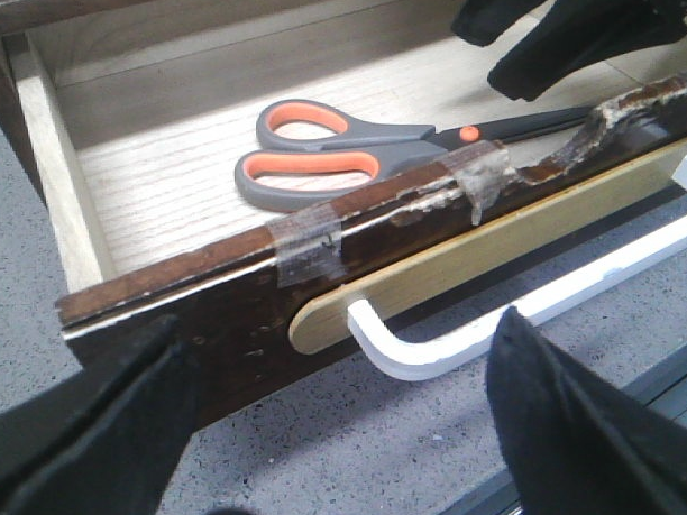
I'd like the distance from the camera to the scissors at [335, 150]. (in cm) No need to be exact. It's about 27 cm away.
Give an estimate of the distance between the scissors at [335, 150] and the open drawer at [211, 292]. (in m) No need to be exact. Close to 0.14 m.
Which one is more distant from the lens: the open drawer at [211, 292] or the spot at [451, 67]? My answer is the spot at [451, 67].
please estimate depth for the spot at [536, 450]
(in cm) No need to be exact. 9 cm.
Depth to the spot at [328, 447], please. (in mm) Maybe 302 mm.
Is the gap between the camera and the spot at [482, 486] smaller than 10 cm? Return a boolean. False
